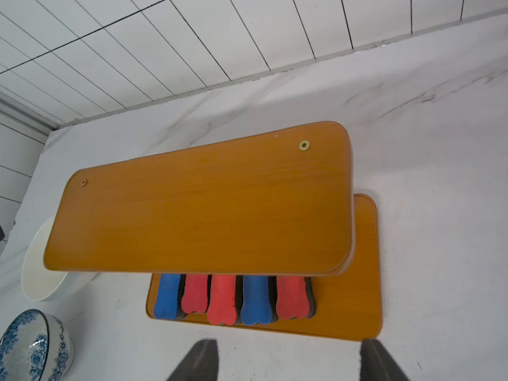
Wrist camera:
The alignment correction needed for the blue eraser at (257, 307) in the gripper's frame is 3.2 cm to the left and 14.1 cm down.
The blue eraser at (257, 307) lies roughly 20.8 cm from the fingertips.
